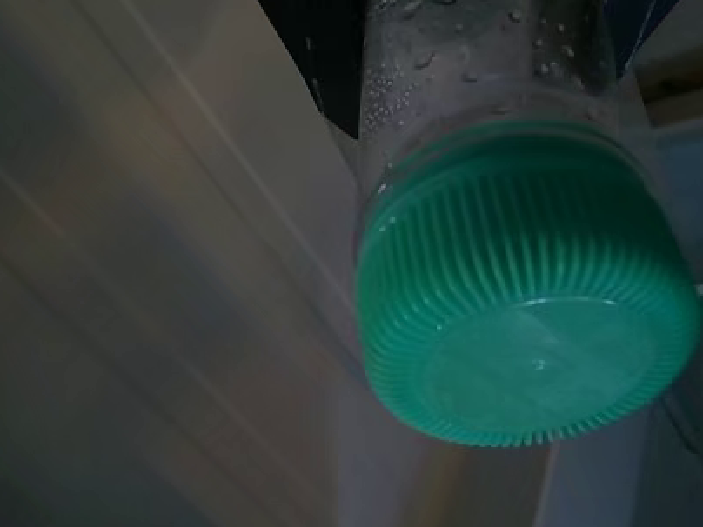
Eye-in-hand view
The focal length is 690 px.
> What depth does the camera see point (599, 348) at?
Approx. 2.5 inches
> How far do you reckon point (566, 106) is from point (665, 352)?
Approx. 1.0 inches
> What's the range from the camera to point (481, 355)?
Approx. 2.5 inches
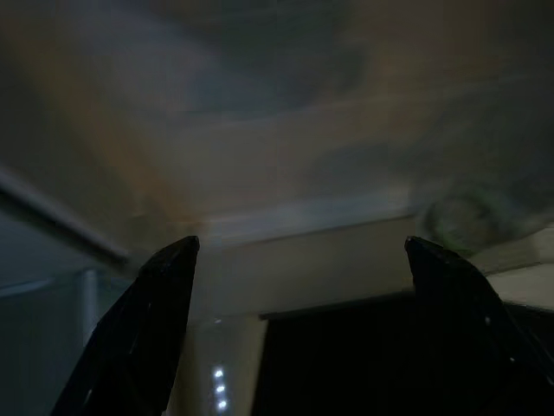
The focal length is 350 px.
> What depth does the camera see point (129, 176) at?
Approx. 11.4 inches
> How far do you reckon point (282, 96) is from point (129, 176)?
Approx. 5.8 inches
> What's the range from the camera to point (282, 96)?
Approx. 9.9 inches
